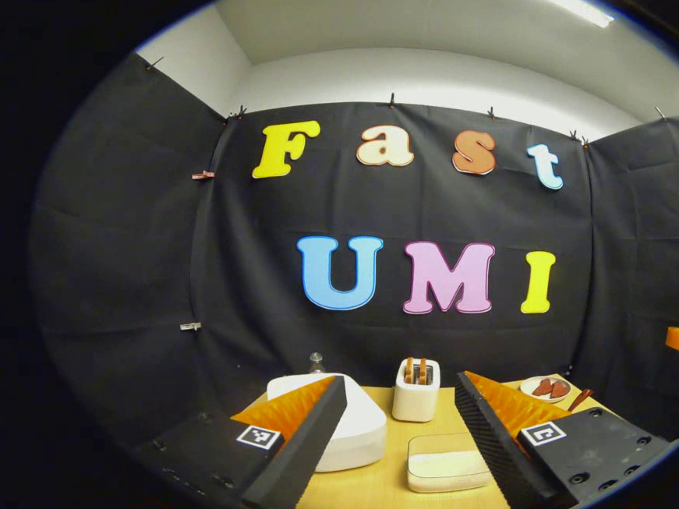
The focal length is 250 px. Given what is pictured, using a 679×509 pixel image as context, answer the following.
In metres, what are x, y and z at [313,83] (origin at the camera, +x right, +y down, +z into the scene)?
(-0.215, -1.093, 1.096)

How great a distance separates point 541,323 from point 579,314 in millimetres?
252

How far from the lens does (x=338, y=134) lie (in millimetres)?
1005

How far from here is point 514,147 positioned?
81.6 centimetres

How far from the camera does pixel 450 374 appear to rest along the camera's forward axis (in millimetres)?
788

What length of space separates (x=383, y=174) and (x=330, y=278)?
0.513 m

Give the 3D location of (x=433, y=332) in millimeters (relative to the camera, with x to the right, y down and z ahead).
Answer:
(337, 327, 825)

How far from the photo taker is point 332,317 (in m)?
0.924

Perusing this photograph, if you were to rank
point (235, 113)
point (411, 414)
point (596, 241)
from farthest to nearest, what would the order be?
1. point (235, 113)
2. point (596, 241)
3. point (411, 414)

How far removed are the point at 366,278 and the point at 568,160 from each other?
1.180 meters

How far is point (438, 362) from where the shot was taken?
806mm

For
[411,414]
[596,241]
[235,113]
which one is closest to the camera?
[411,414]

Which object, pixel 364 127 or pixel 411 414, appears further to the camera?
pixel 364 127

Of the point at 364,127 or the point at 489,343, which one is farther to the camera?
the point at 364,127

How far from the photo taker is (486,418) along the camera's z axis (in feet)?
0.233

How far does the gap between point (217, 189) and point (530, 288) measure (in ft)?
4.748

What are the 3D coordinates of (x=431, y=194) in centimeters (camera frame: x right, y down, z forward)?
(35.2, -27.4, 90.8)

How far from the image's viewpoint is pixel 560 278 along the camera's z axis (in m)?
0.734

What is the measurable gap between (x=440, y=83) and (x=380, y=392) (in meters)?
1.735

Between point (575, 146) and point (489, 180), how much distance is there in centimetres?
65.6

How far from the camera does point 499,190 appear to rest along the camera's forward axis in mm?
829

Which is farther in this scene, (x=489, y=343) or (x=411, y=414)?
(x=489, y=343)

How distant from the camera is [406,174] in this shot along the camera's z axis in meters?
0.939
